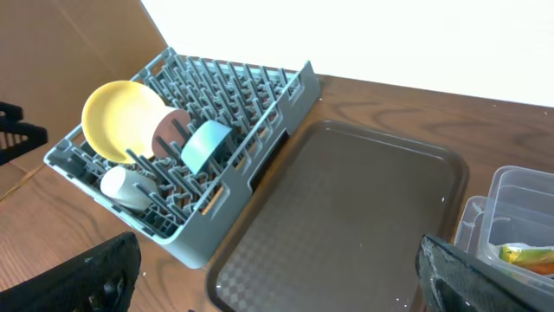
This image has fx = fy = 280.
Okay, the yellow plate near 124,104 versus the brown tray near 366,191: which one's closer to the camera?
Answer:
The brown tray.
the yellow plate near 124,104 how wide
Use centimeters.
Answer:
About 15.2 centimetres.
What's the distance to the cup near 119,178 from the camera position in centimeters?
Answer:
About 53.0 centimetres.
